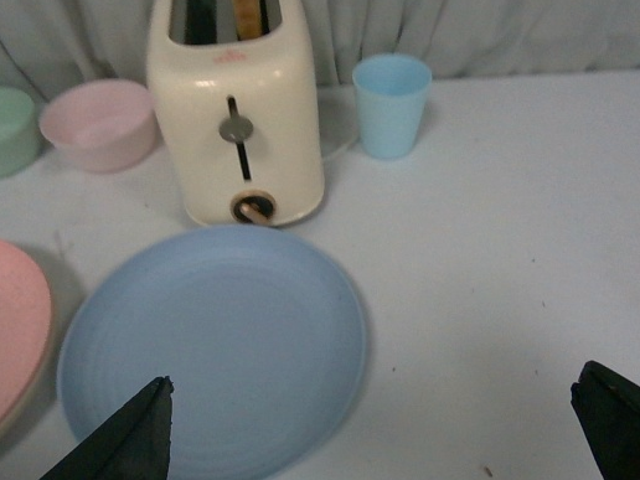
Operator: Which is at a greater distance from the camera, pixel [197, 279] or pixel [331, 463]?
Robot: pixel [197, 279]
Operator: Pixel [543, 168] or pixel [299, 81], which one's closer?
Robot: pixel [299, 81]
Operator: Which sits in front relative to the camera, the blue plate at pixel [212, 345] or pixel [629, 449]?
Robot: pixel [629, 449]
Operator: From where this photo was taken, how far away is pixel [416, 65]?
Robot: 49.6 cm
